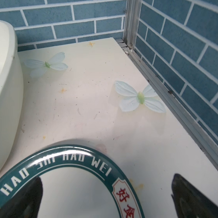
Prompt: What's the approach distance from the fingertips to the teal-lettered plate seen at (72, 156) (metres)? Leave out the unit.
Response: 0.069

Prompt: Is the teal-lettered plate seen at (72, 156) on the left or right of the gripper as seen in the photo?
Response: left

